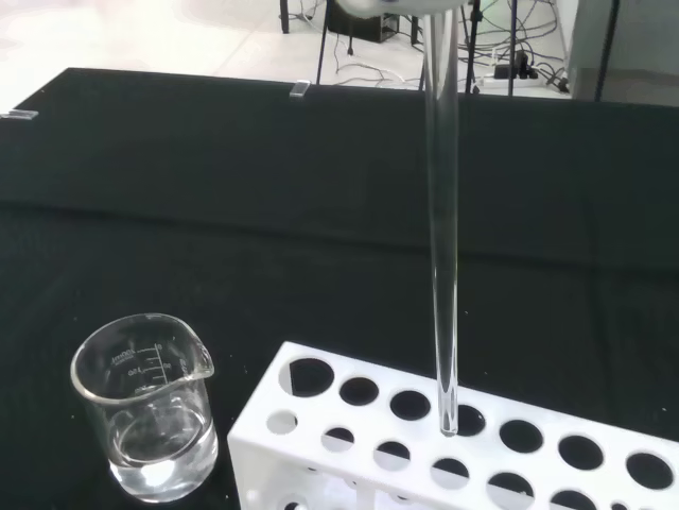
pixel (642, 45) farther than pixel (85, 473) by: 165.2 centimeters.
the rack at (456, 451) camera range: 31.8 centimeters.
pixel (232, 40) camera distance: 287.2 centimeters.
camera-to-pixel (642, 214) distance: 62.5 centimeters.
